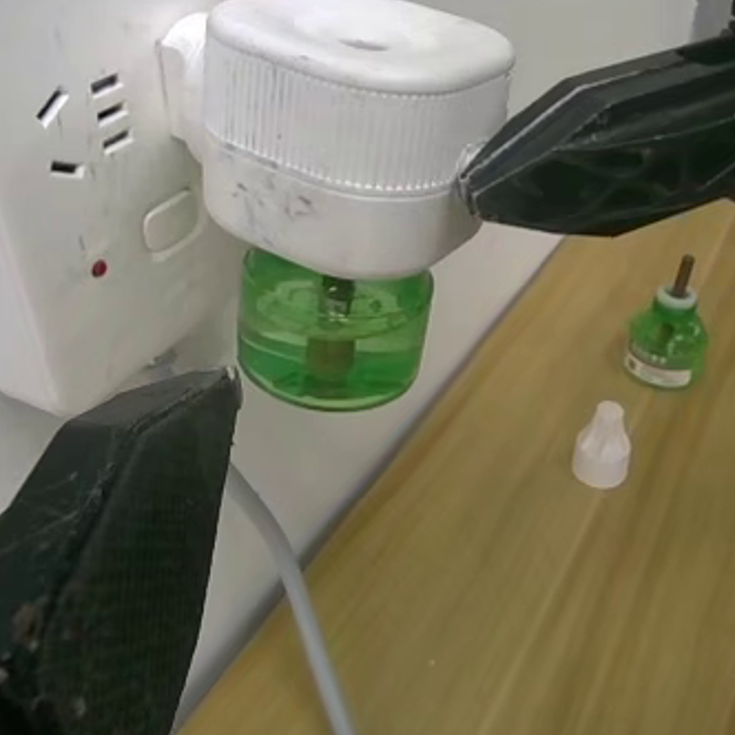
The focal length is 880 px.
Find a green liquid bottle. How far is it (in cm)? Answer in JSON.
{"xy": [333, 344], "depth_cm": 18.3}
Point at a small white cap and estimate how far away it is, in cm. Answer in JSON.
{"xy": [605, 448], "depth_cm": 39.5}
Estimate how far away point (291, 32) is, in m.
0.15
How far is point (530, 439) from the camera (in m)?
0.43
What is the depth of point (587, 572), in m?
0.36
